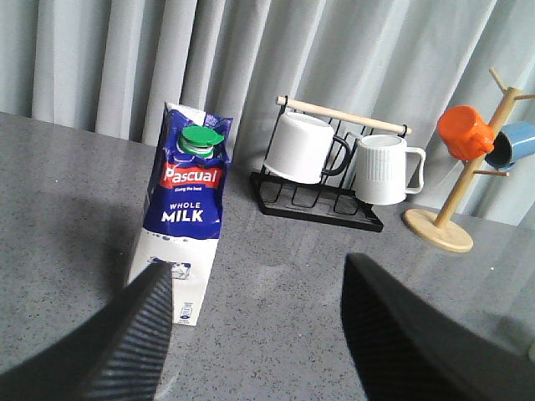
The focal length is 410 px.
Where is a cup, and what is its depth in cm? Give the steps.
Pixel: (381, 154)
Endpoints: (387, 204), (391, 135)
Size in the image = √((391 − 387)² + (204 − 135)²) = 69 px
True size ≈ 11.4 cm
Depth = focal length × true size / size in the image = 410 × 11.4 / 69 = 67.7 cm
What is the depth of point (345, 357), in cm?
43.3
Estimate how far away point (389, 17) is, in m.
0.738
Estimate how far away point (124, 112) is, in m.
0.755
